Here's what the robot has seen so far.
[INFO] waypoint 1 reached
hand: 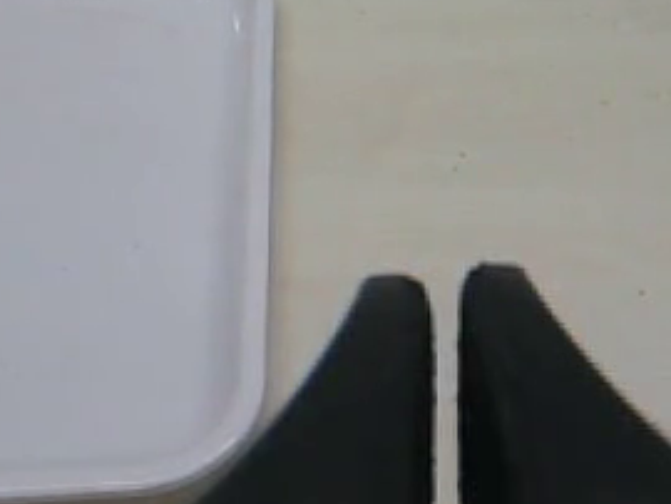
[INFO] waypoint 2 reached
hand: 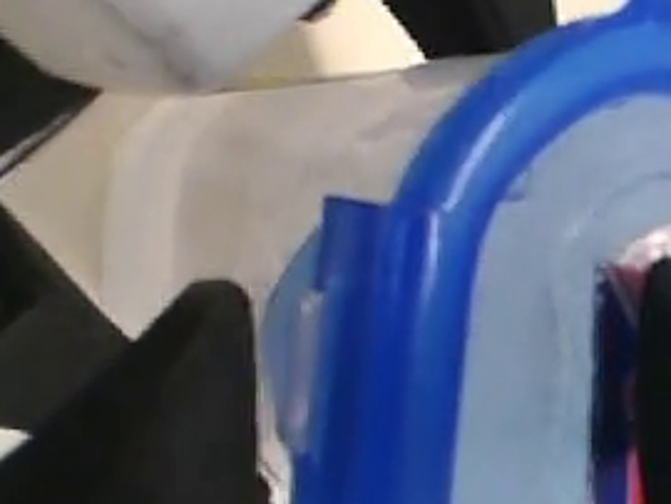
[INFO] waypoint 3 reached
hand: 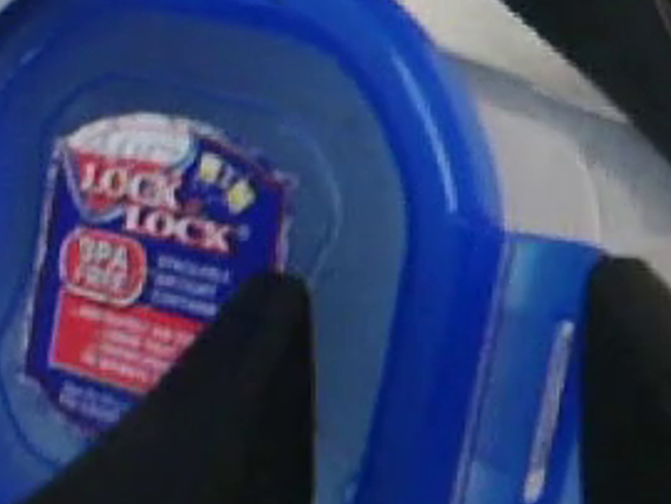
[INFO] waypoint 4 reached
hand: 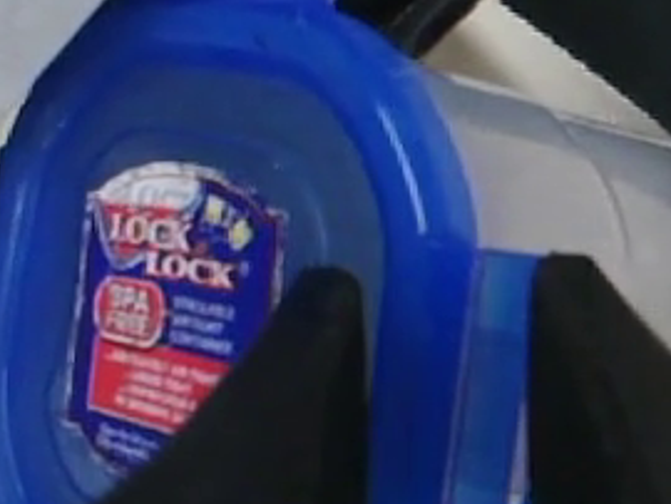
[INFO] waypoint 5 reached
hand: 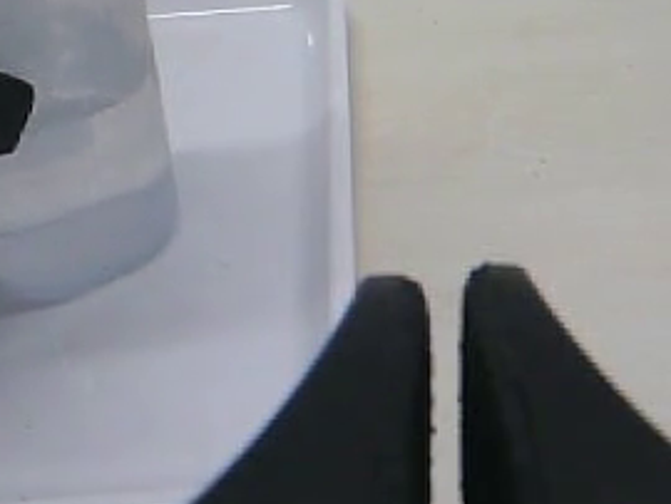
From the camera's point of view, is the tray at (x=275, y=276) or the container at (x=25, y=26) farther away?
the tray
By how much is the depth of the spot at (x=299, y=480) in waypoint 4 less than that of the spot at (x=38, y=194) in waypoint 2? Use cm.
18.6cm
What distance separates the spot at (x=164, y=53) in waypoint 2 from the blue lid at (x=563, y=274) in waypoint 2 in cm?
about 4.7cm
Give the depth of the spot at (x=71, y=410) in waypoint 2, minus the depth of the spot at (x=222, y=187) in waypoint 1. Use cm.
-32.1cm
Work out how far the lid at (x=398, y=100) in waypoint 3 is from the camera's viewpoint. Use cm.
about 12.2cm
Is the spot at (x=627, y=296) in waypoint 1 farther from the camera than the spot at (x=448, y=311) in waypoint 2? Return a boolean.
true
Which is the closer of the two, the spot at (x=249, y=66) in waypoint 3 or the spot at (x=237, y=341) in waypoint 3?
the spot at (x=237, y=341) in waypoint 3
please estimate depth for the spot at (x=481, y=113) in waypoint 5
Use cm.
about 44.9cm
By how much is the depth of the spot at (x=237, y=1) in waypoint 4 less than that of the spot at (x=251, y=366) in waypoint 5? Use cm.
24.3cm
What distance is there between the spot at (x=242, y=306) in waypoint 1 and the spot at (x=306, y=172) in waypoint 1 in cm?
about 6.8cm
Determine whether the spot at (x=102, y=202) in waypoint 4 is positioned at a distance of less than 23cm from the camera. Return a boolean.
true
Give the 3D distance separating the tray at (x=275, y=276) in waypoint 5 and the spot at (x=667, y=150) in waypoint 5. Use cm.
about 14.5cm
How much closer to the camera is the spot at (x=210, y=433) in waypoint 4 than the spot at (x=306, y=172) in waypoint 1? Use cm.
33.1cm
